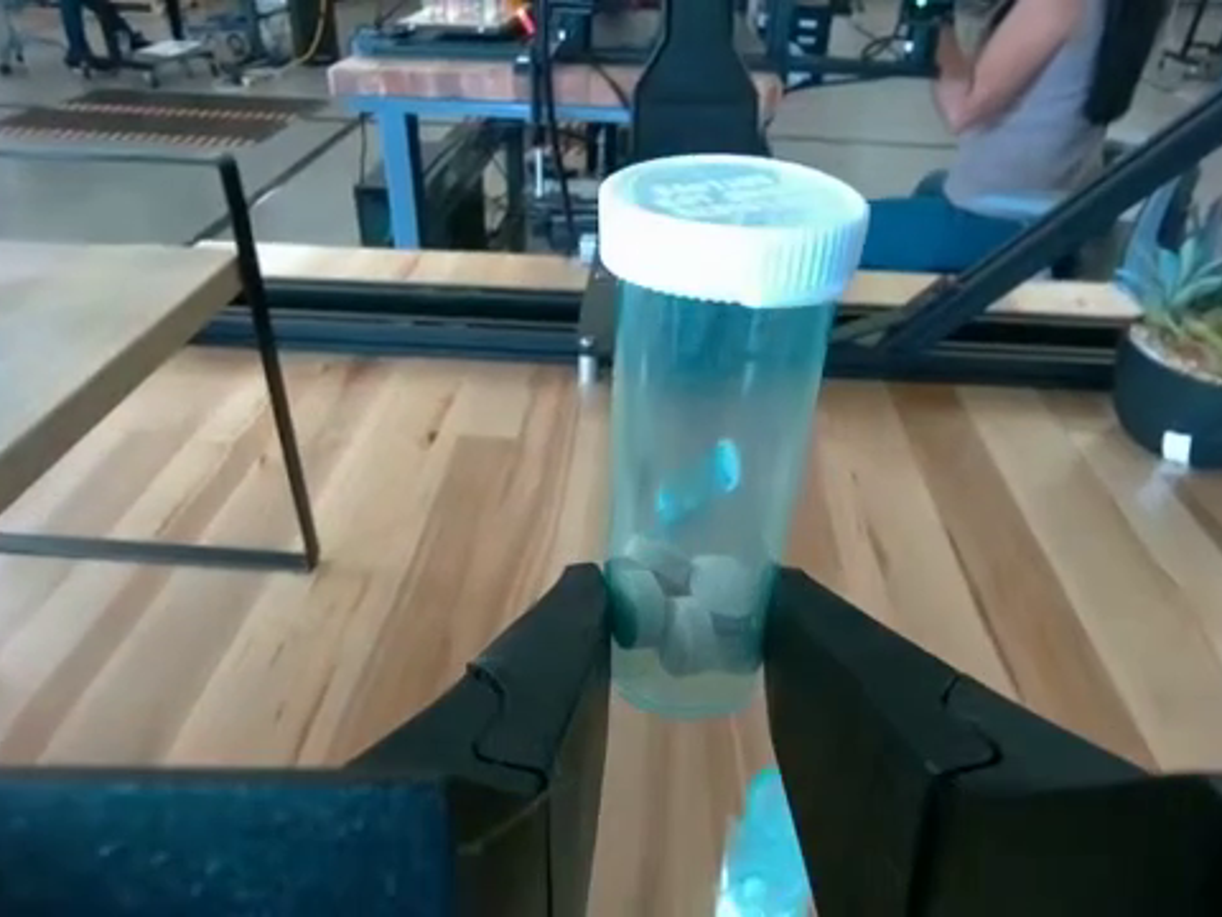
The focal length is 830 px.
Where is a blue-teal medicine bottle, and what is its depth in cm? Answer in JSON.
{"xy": [729, 238], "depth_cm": 7.2}
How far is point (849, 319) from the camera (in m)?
0.55
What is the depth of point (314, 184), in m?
3.49
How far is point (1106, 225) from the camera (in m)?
0.46
